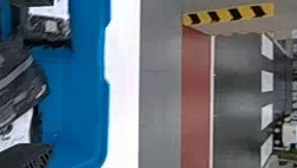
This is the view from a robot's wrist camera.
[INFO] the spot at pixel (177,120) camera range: 249 centimetres.
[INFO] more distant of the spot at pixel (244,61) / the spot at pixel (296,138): The spot at pixel (296,138).
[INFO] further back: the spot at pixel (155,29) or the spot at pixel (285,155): The spot at pixel (285,155).
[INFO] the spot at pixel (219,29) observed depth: 269 centimetres.
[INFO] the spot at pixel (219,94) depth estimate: 359 centimetres.
